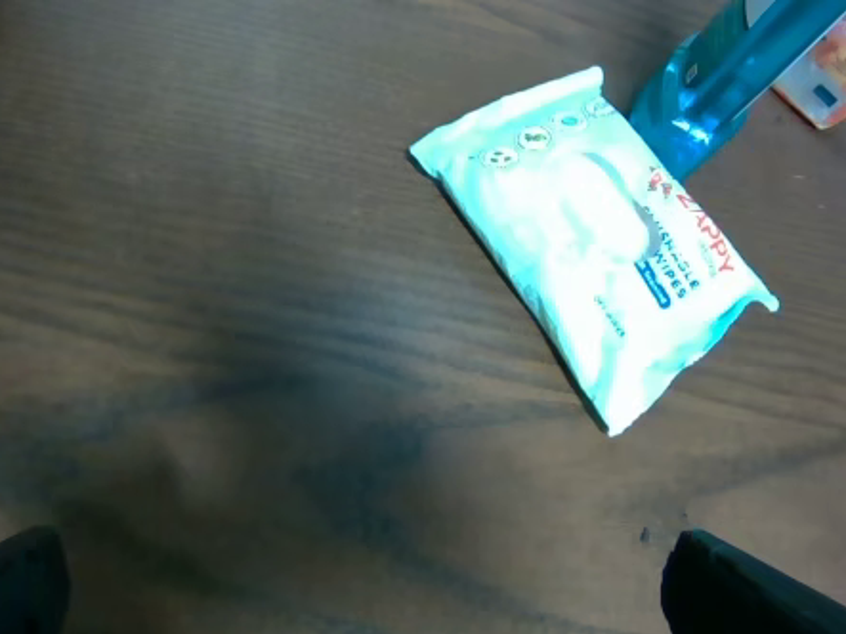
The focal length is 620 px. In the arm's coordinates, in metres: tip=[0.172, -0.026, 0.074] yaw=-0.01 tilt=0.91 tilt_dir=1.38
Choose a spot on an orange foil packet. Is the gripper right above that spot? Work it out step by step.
Orange foil packet: at (839, 75)
Going straight down, the gripper lands at: (285, 592)
Error right in the picture ~ 0.250 m
Error up in the picture ~ 0.236 m
Picture right, in the arm's axes = (cos(yaw), sin(yaw)) = (cos(-0.01), sin(-0.01)) = (1.000, -0.010)
Picture up, in the arm's axes = (-sin(yaw), cos(yaw)) = (0.010, 1.000)
Move = error right * picture right + error up * picture up = 0.250 * (1.000, -0.010) + 0.236 * (0.010, 1.000) = (0.252, 0.233) m
Goal = tip + move = (0.172, -0.026) + (0.252, 0.233) = (0.424, 0.207) m
Length of the move = sqrt(0.252**2 + 0.233**2) = 0.343 m
Lined up (within 0.02 m)? 0.343 >= 0.02, so no
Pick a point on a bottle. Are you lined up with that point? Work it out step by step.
Bottle: at (728, 63)
Going straight down, the gripper lands at: (285, 592)
Error right in the picture ~ 0.145 m
Error up in the picture ~ 0.181 m
Picture right, in the arm's axes = (cos(yaw), sin(yaw)) = (cos(-0.01), sin(-0.01)) = (1.000, -0.010)
Picture up, in the arm's axes = (-sin(yaw), cos(yaw)) = (0.010, 1.000)
Move = error right * picture right + error up * picture up = 0.145 * (1.000, -0.010) + 0.181 * (0.010, 1.000) = (0.147, 0.180) m
Goal = tip + move = (0.172, -0.026) + (0.147, 0.180) = (0.319, 0.154) m
Length of the move = sqrt(0.147**2 + 0.180**2) = 0.232 m
Lined up (within 0.02 m)? 0.232 >= 0.02, so no
